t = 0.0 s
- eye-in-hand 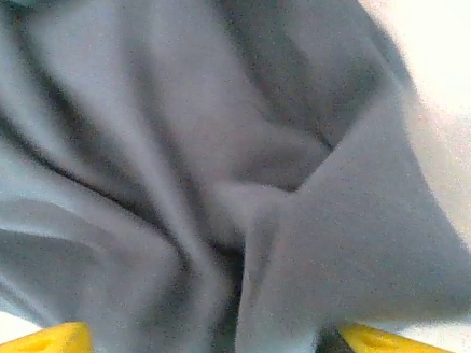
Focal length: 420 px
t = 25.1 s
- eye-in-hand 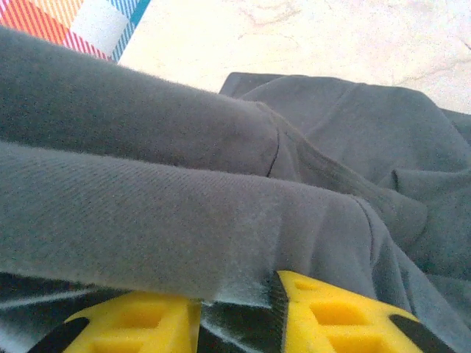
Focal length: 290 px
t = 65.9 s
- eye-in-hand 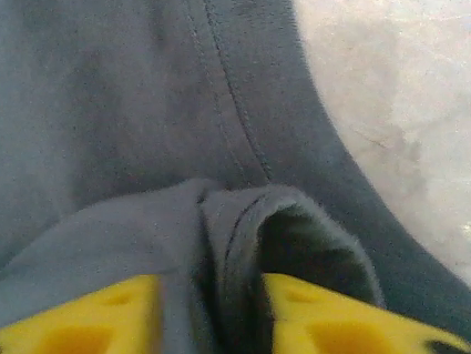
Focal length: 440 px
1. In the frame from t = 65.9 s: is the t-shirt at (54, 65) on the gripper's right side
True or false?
false
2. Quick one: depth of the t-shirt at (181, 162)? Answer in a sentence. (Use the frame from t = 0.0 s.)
It's 151 millimeters away.
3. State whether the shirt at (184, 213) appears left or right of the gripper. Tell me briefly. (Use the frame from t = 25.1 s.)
left
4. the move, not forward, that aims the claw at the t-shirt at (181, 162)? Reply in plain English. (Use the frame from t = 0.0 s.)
8 millimeters to the left and 13 millimeters up in the end effector's frame.
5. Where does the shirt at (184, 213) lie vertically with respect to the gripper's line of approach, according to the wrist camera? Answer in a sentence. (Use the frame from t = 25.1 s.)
Go 34 millimeters up.
